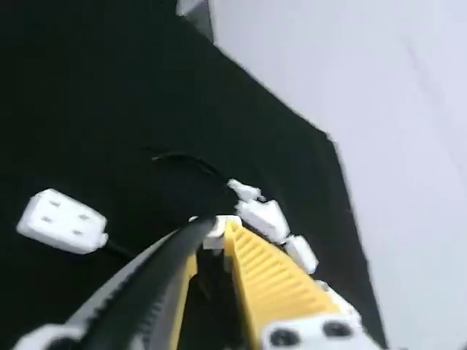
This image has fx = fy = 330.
Tell me how long the plug near (55, 220) is, end to end. Answer in centimeters. Digits only.
Answer: 6.1
Let's figure out how wide the plug near (55, 220) is. Answer in centimeters. Digits only.
Answer: 3.5
Estimate the camera's range to the plug near (55, 220). Answer in centimeters. Digits only.
Answer: 22.8
